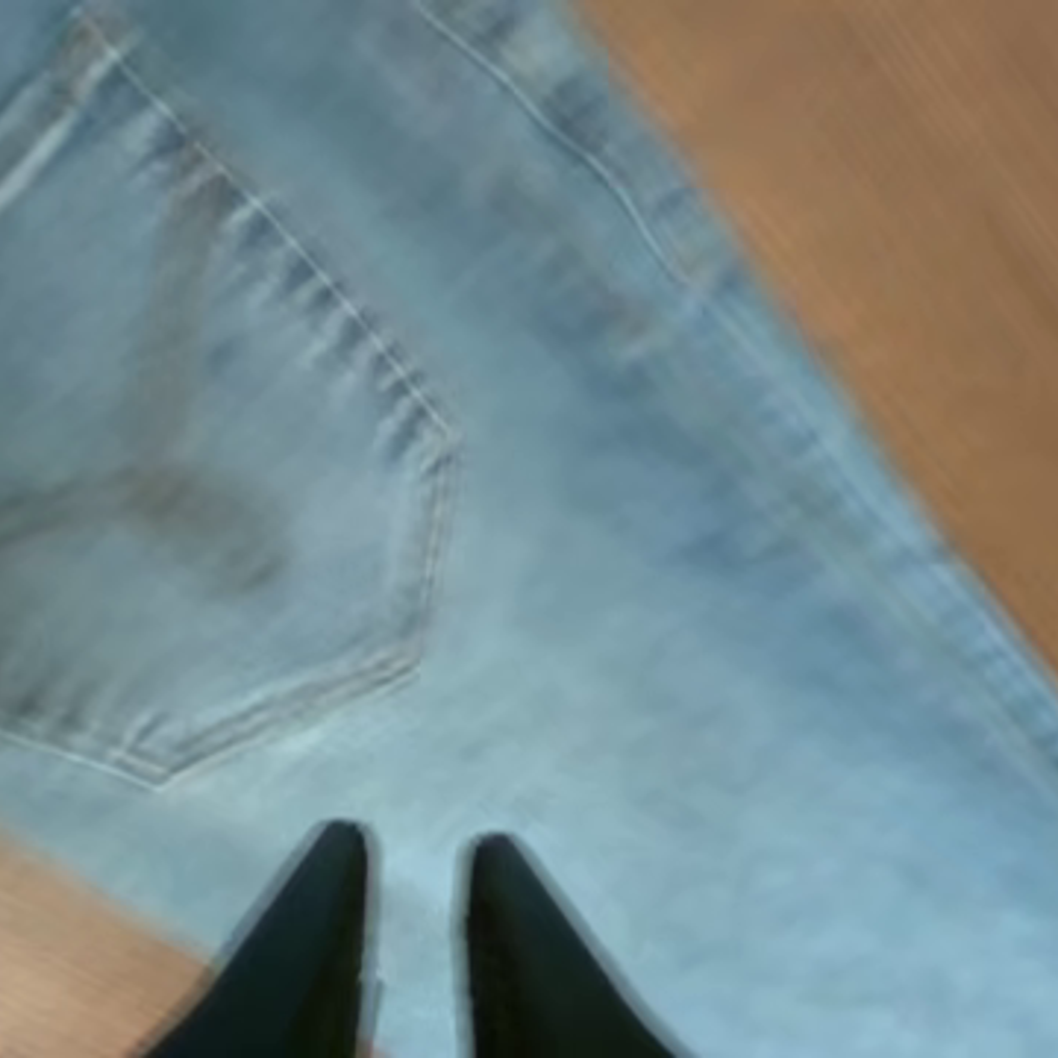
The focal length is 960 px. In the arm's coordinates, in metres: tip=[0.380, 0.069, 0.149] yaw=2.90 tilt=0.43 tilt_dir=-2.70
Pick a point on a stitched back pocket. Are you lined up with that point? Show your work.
Stitched back pocket: at (160, 501)
Where the gripper would land: (216, 548)
Gap right in the image: about -0.014 m
Gap up in the image: about 0.013 m
Image right, in the arm's axes = (cos(yaw), sin(yaw)) = (cos(2.90), sin(2.90)) = (-0.971, 0.239)
Image up, in the arm's axes = (-sin(yaw), cos(yaw)) = (-0.239, -0.971)
Move = gap right * image right + gap up * image up = -0.014 * (-0.971, 0.239) + 0.013 * (-0.239, -0.971) = (0.010, -0.016) m
Goal = tip + move = (0.380, 0.069) + (0.010, -0.016) = (0.390, 0.053) m
Length of the move = sqrt(0.010^2 + (-0.016)^2) = 0.019 m
Lined up (within 0.02 m)? 0.019 < 0.02, so yes
